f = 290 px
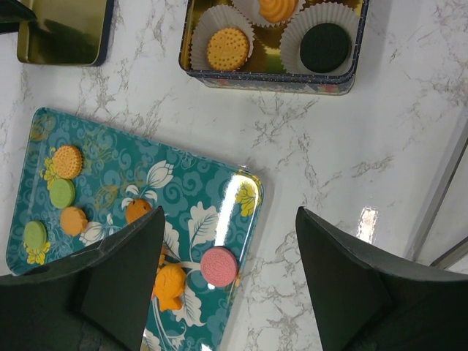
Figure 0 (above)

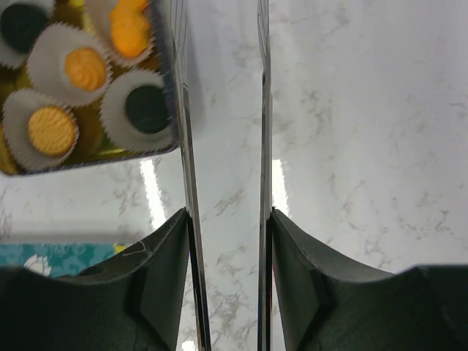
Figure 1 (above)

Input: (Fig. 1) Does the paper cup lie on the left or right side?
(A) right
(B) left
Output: B
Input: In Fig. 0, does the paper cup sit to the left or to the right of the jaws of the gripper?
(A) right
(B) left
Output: A
